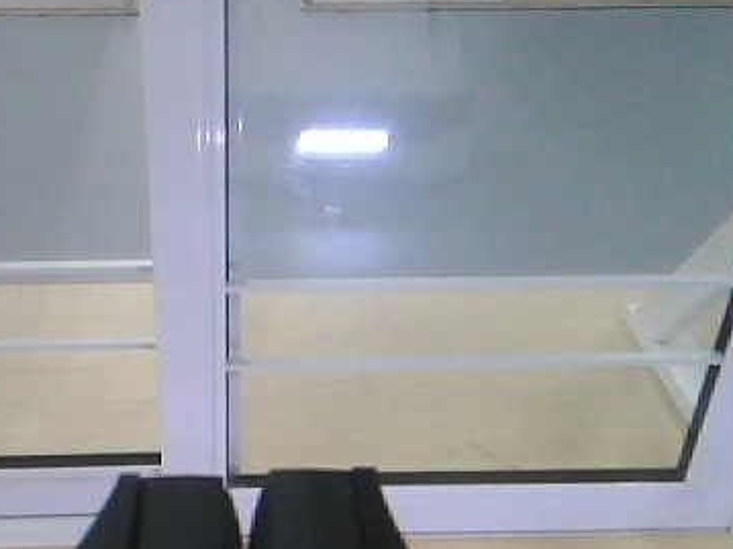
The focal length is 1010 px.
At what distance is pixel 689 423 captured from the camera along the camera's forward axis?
129.0 centimetres

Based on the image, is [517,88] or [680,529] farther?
[680,529]

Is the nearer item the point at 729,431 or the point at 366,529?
the point at 366,529

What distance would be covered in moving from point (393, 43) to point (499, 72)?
0.109 meters

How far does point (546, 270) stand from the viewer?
44.52 inches

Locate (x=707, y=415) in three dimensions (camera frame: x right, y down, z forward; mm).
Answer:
(398, 167, 1254)

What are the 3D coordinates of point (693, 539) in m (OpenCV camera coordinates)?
(0.406, 0.334, 1.334)

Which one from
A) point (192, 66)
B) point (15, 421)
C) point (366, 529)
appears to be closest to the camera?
point (366, 529)

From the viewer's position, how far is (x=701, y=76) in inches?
40.99

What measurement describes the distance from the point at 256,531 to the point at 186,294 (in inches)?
38.47

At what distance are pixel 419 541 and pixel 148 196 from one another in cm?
54.8

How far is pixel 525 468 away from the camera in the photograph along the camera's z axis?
129.4 centimetres

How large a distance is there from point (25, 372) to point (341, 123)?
0.480 metres

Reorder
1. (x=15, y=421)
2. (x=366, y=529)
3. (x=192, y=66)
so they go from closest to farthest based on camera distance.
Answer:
(x=366, y=529), (x=192, y=66), (x=15, y=421)

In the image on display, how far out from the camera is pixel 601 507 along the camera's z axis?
1.308 meters

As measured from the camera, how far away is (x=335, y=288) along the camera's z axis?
110.1 centimetres

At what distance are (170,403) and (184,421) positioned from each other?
0.032 m

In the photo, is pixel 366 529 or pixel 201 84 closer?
pixel 366 529

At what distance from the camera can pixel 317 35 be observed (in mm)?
958

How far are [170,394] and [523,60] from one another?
1.710ft

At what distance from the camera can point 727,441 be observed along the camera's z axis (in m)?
1.277

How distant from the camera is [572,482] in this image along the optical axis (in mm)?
1292

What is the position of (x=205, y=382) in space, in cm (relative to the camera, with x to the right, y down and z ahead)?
(-18.0, 12.3, 113.1)
